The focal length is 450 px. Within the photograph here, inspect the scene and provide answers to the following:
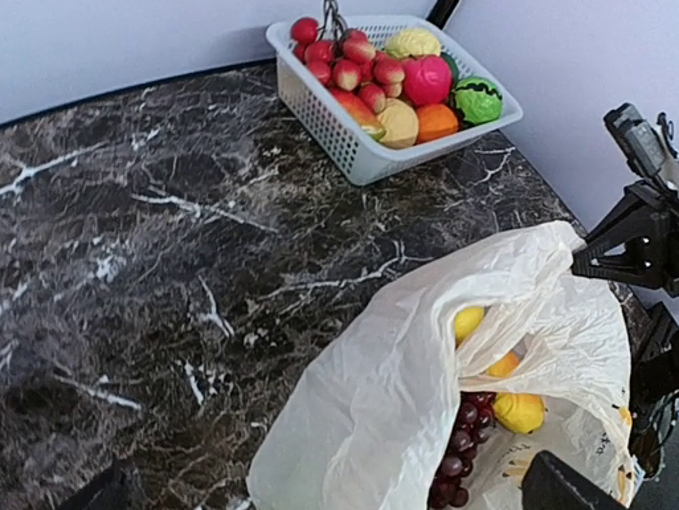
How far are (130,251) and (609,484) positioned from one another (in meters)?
0.477

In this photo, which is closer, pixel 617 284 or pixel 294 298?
pixel 294 298

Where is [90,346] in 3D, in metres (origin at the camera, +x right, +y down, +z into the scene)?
(-0.224, 0.083, 0.362)

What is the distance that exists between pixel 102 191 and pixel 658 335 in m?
0.874

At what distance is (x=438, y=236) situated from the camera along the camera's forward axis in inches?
23.04

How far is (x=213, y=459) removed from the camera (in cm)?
35.2

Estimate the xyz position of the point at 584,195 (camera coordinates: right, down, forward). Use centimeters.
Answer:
(47.3, -11.2, 78.4)

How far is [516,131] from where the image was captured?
850 millimetres

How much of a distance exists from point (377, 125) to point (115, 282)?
0.340 metres

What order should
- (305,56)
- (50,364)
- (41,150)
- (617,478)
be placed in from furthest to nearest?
(305,56)
(41,150)
(50,364)
(617,478)

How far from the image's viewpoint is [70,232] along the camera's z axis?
40.9cm

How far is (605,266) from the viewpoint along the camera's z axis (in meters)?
0.323

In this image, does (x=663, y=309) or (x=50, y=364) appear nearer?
(x=50, y=364)

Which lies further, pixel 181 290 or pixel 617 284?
pixel 617 284

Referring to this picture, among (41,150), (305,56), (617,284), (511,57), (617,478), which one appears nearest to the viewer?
(617,478)

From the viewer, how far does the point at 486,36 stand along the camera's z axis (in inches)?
32.03

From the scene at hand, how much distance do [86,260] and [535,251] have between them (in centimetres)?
39.8

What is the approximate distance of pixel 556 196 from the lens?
75.2 centimetres

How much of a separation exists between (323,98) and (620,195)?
59.3 cm

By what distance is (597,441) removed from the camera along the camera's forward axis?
308 mm

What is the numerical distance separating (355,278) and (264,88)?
1.059 feet

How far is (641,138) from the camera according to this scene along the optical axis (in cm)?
26.9

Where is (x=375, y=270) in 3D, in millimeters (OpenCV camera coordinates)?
(41, 18, 519)
